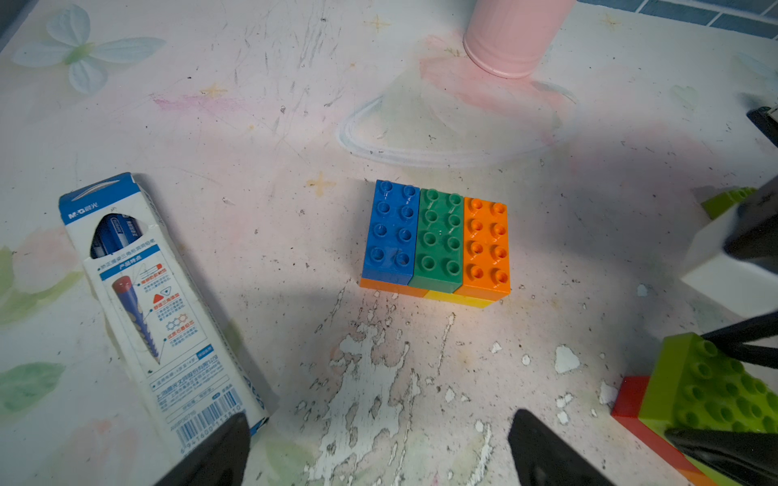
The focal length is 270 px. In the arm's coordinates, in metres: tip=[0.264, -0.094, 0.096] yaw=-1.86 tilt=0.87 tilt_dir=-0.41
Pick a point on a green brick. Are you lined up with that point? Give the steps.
Green brick: at (441, 208)
Where the gripper would land if lowered straight down: (359, 398)
Error right in the picture ≈ 0.052 m
Error up in the picture ≈ 0.114 m
Picture right, in the arm's axes = (cos(yaw), sin(yaw)) = (cos(-1.86), sin(-1.86)) = (-0.285, -0.958)
Picture up, in the arm's axes = (-sin(yaw), cos(yaw)) = (0.958, -0.285)
Move = error right × picture right + error up × picture up = 0.052 × (-0.285, -0.958) + 0.114 × (0.958, -0.285) = (0.094, -0.082) m
Target = tip + move = (0.264, -0.094) + (0.094, -0.082) = (0.358, -0.176) m
Length of the move = √(0.094² + (-0.082)²) = 0.125 m
Lined up (within 0.02 m)? 0.125 ≥ 0.02, so no
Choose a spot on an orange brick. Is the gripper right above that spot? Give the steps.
Orange brick: at (368, 284)
Where the gripper would land if lowered straight down: (359, 398)
Error right in the picture ≈ 0.003 m
Error up in the picture ≈ 0.070 m
Picture right, in the arm's axes = (cos(yaw), sin(yaw)) = (cos(-1.86), sin(-1.86)) = (-0.285, -0.958)
Picture up, in the arm's axes = (-sin(yaw), cos(yaw)) = (0.958, -0.285)
Move = error right × picture right + error up × picture up = 0.003 × (-0.285, -0.958) + 0.070 × (0.958, -0.285) = (0.066, -0.023) m
Target = tip + move = (0.264, -0.094) + (0.066, -0.023) = (0.330, -0.117) m
Length of the move = √(0.066² + (-0.023)²) = 0.070 m
Lined up (within 0.02 m)? 0.070 ≥ 0.02, so no
